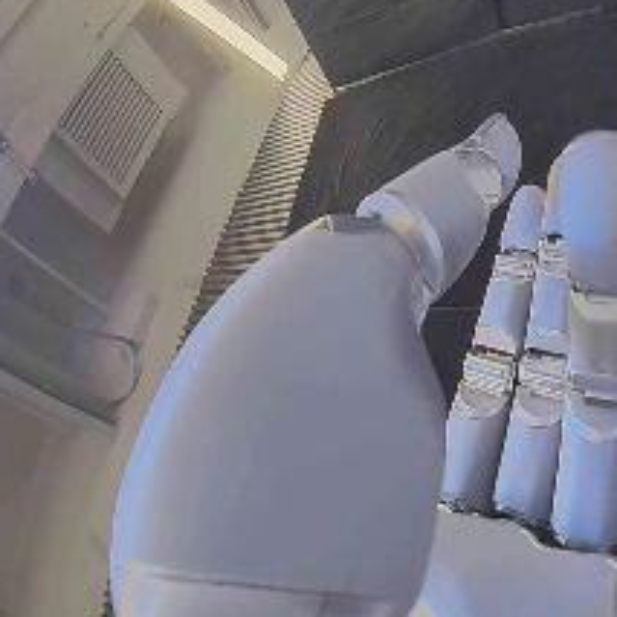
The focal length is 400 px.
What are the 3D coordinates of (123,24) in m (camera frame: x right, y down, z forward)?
(-0.901, -0.993, 1.563)

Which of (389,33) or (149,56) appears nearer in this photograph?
(389,33)

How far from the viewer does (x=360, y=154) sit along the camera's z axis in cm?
119.0

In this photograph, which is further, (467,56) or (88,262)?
(88,262)

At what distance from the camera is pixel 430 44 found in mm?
1195

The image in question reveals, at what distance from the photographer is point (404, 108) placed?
1162 millimetres

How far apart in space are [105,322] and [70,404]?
32.1cm

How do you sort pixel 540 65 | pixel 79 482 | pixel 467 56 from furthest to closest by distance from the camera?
pixel 79 482 → pixel 467 56 → pixel 540 65

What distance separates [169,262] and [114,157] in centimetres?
48.1

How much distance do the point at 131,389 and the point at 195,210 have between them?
737 millimetres

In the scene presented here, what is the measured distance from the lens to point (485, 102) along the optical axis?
0.946 meters

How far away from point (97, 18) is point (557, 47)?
1.827 m

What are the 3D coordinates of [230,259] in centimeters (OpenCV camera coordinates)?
(-28.6, -14.0, 143.2)

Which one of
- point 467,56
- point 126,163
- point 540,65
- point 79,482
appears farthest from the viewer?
point 126,163

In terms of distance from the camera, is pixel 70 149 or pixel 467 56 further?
pixel 70 149

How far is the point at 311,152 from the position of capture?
139.3 centimetres

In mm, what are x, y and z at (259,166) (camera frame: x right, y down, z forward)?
(-216, -465, 1608)

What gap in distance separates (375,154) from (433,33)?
1.413ft

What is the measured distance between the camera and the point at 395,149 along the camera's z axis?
43.24 inches

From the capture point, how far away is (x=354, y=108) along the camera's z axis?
1.344m

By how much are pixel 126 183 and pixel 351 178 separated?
1183 mm

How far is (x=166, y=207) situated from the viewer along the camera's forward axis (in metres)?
1.848

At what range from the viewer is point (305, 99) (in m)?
1.646
